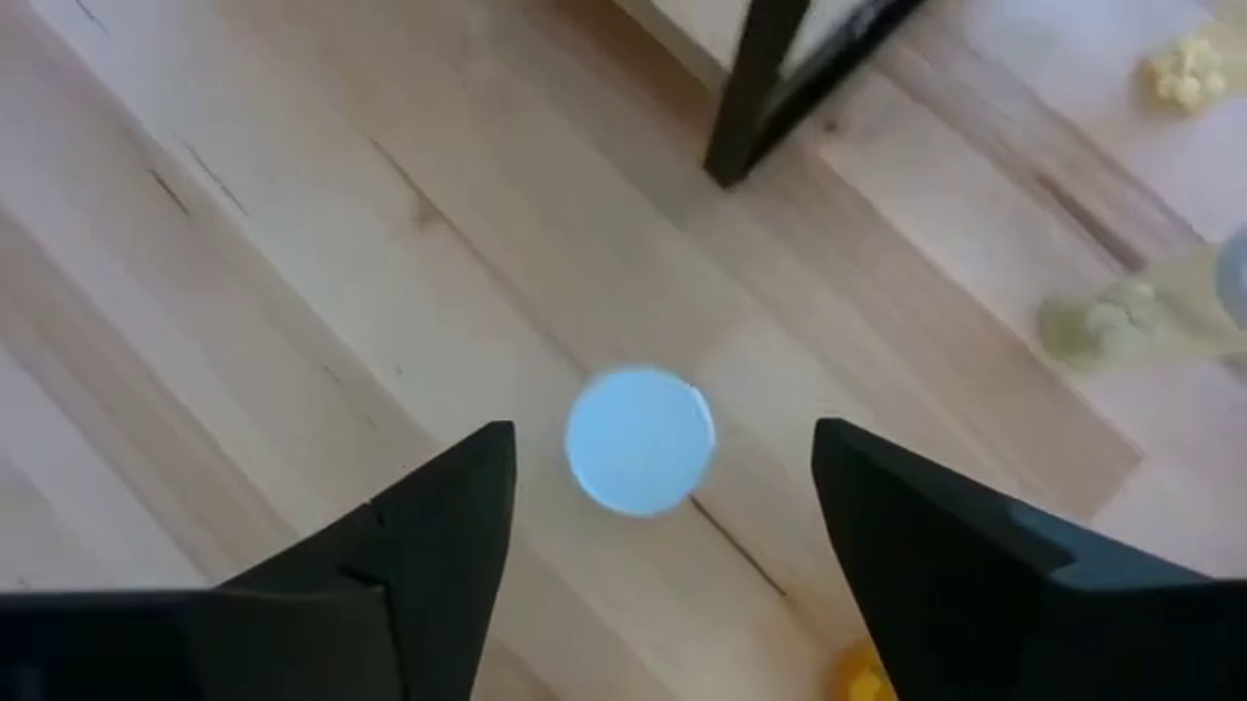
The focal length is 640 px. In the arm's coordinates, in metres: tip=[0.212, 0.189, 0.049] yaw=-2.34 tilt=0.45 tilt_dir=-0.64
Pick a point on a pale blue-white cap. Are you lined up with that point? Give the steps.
Pale blue-white cap: pixel (640, 442)
Where the gripper would land: (678, 450)
Error right in the picture ≈ -0.007 m
Error up in the picture ≈ 0.002 m
Picture right, in the arm's axes = (cos(yaw), sin(yaw)) = (cos(-2.34), sin(-2.34)) = (-0.696, -0.718)
Picture up, in the arm's axes = (-sin(yaw), cos(yaw)) = (0.718, -0.696)
Move = error right · picture right + error up · picture up = -0.007 · (-0.696, -0.718) + 0.002 · (0.718, -0.696) = (0.006, 0.004) m
New position = tip + move = (0.212, 0.189) + (0.006, 0.004) = (0.218, 0.193) m
Length of the move = √(0.006² + 0.004²) = 0.007 m
Lined up (within 0.02 m)? 0.007 < 0.02, so yes
